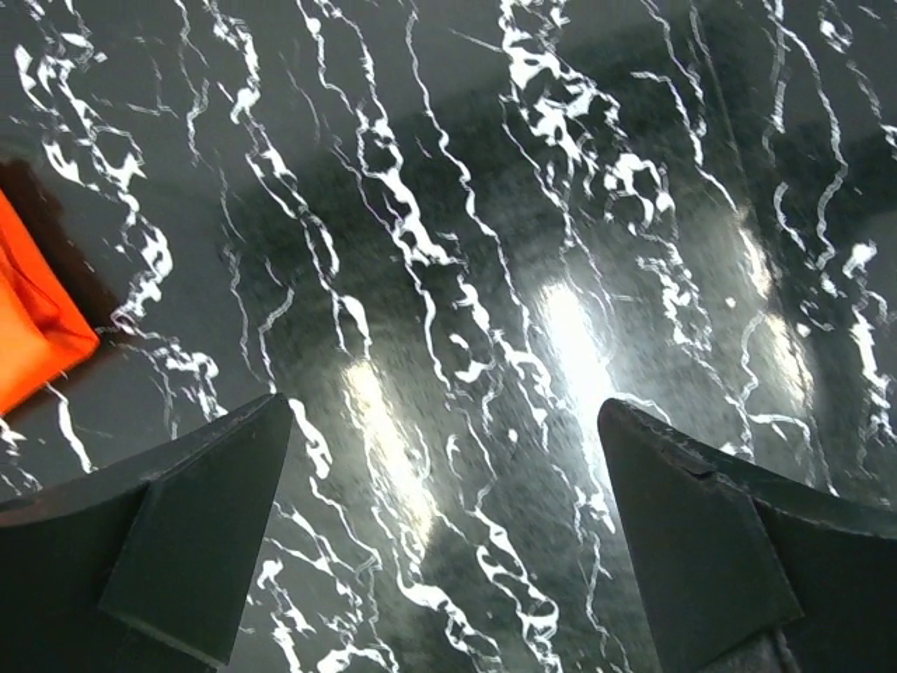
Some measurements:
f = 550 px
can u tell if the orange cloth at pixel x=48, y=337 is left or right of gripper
left
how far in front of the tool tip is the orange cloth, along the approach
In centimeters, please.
approximately 10.8 cm
